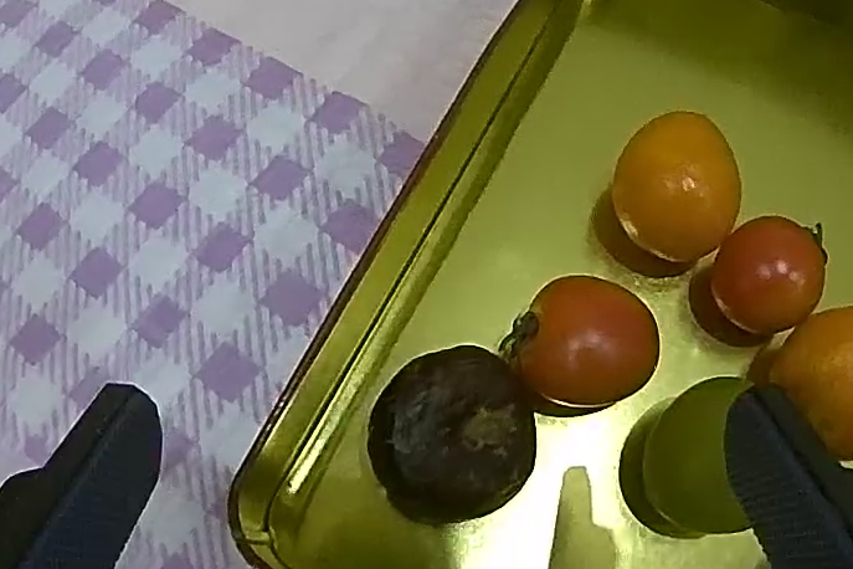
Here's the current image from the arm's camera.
Is the dark mangosteen too wide for a 90mm grip?
1. Yes
2. No
2
What horizontal direction, left or right, takes the dark mangosteen to the green fruit at (679, 462) in this picture?
1. right
2. left
1
